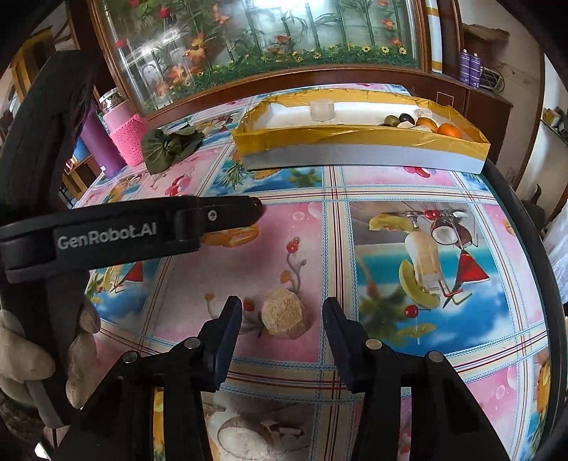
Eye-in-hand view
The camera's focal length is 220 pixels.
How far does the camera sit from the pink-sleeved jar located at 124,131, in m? 0.313 m
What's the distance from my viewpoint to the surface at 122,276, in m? 0.183 m
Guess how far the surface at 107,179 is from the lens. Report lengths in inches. 16.3 in
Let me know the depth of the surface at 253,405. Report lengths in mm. 99 mm
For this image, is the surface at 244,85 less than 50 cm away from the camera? No
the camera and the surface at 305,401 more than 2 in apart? Yes
